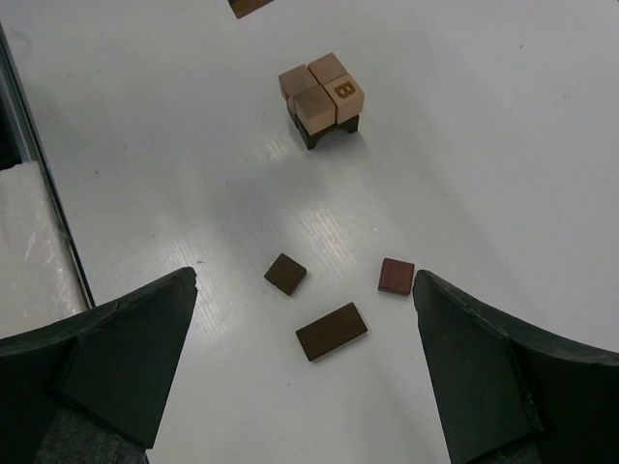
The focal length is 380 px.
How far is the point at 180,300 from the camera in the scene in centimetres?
13.4

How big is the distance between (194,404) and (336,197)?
237 millimetres

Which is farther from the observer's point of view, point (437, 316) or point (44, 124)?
point (44, 124)

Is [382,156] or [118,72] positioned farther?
[118,72]

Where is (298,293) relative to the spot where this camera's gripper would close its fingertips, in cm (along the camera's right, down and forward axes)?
(-1.3, 4.3, 21.8)

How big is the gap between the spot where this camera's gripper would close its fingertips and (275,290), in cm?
22.6

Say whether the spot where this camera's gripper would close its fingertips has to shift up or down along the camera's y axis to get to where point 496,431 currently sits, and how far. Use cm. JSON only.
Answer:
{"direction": "down", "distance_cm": 2.4}

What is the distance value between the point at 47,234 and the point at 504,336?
0.444m

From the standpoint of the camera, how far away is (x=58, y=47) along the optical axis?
0.472 m

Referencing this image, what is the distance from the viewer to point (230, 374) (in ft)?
1.138

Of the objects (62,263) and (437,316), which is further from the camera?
(62,263)

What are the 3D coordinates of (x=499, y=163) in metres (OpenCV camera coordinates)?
(0.193, -0.070, 0.401)

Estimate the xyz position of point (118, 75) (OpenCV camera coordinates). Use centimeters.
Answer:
(-24.0, -18.6, 45.5)

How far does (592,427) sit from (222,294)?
342 millimetres

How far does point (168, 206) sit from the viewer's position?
400 millimetres

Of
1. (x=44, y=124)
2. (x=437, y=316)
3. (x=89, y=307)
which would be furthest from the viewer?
(x=44, y=124)

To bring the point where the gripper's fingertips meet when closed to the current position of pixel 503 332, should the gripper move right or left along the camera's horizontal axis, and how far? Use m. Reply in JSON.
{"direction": "right", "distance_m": 0.047}

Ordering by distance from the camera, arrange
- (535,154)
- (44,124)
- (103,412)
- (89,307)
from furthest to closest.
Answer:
(44,124) > (535,154) > (89,307) > (103,412)

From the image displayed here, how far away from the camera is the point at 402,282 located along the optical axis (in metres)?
0.353

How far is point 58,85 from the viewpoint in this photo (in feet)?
1.491

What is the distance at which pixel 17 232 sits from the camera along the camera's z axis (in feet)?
1.282

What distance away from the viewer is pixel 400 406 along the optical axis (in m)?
0.333

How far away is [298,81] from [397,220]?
16.9 centimetres

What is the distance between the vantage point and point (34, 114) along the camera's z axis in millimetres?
443

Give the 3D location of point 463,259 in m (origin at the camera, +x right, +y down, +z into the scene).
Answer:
(0.143, 0.029, 0.372)

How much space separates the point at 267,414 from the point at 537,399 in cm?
31.3

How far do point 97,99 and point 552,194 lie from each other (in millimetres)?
520
